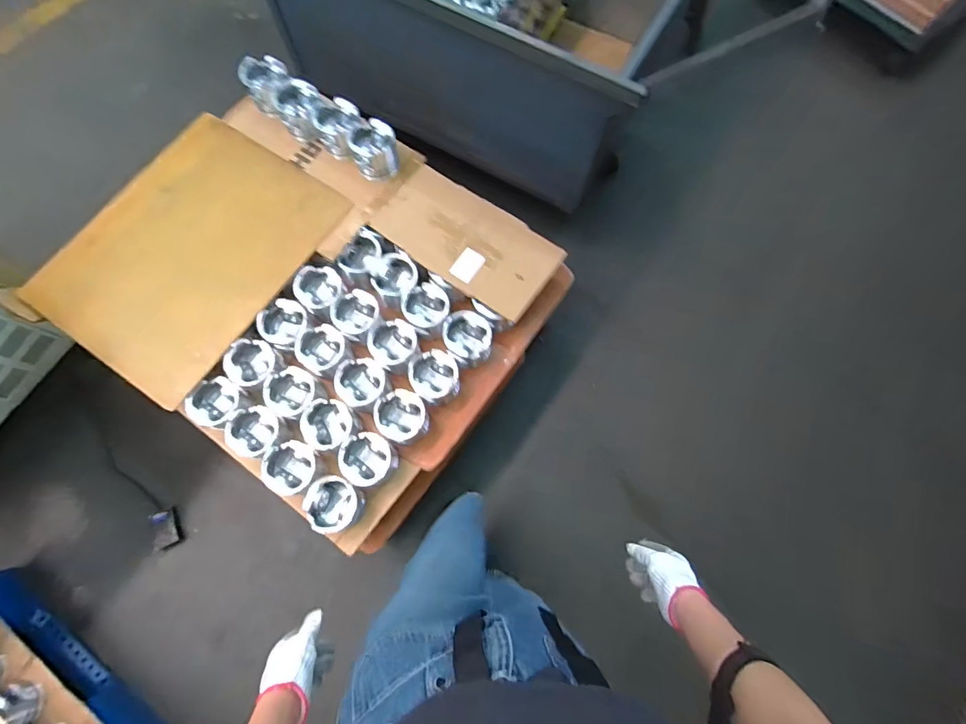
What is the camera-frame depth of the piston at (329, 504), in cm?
100.3
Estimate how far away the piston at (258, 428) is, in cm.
102.5
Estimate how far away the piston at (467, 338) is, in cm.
112.6
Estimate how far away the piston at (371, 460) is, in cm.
103.1
